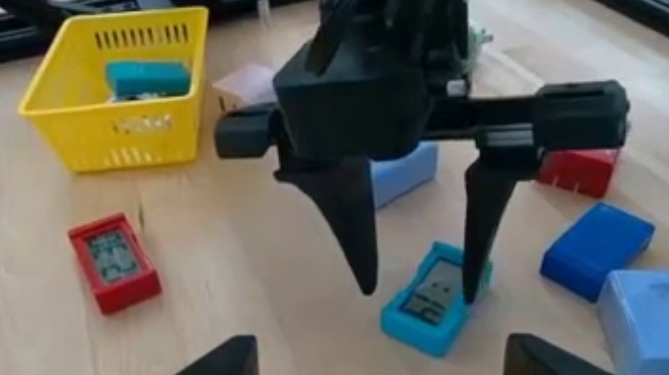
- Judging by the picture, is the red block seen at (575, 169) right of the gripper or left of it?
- right
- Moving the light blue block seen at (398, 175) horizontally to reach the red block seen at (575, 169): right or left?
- right
